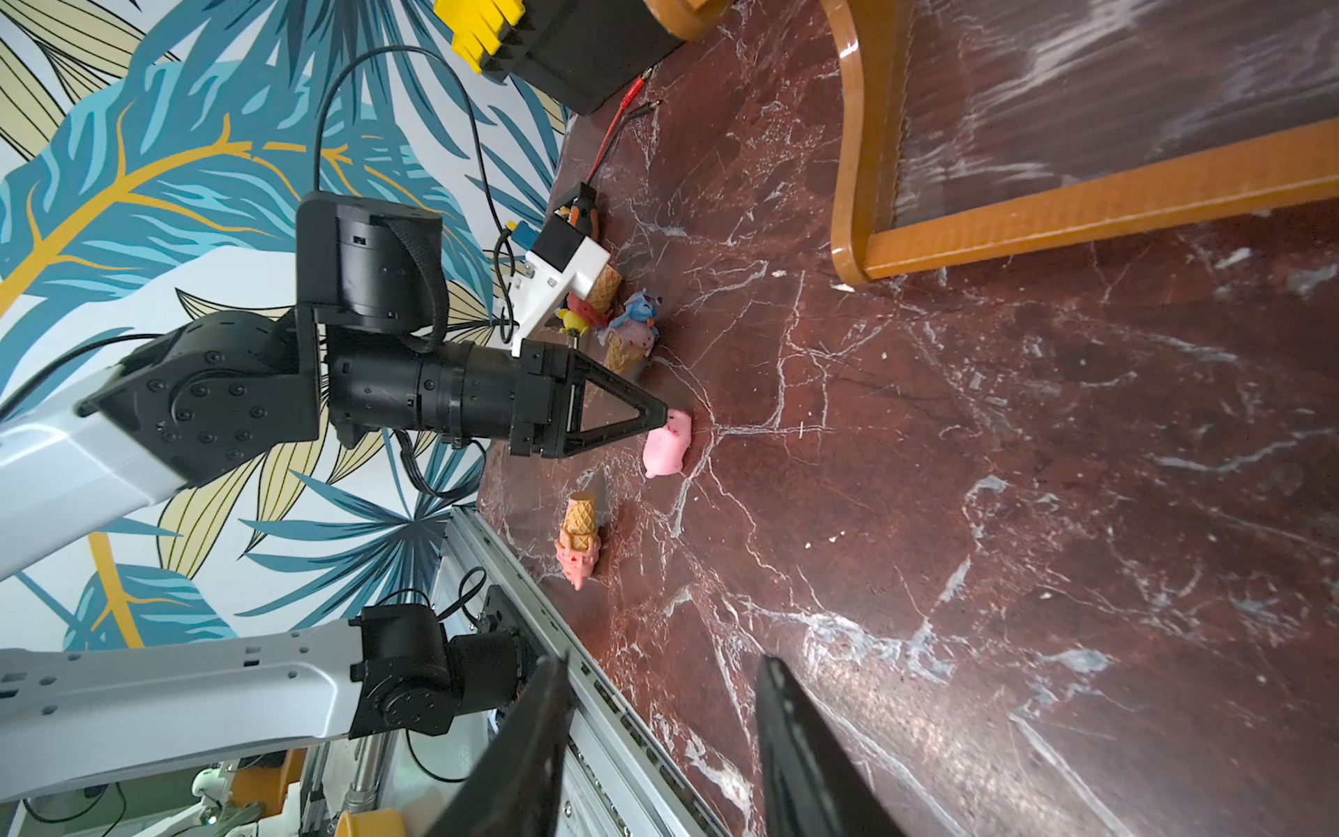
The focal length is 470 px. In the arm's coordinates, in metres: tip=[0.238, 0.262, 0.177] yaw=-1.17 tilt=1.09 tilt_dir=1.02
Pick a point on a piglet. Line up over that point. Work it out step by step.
Piglet: pixel (667, 440)
Spot straight below the gripper: (957, 636)
Gap right in the picture ≈ -0.159 m
Gap up in the picture ≈ 0.111 m
Picture right, in the arm's axes = (cos(yaw), sin(yaw)) = (cos(-1.17), sin(-1.17)) = (0.390, -0.921)
Picture up, in the arm's axes = (-sin(yaw), cos(yaw)) = (0.921, 0.390)
Move = gap right × picture right + gap up × picture up = -0.159 × (0.390, -0.921) + 0.111 × (0.921, 0.390) = (0.040, 0.190) m
New position = tip + move = (0.238, 0.262) + (0.040, 0.190) = (0.278, 0.452) m
Distance to move = √(0.040² + 0.190²) = 0.194 m
Lined up already (within 0.02 m)? 0.194 ≥ 0.02, so no
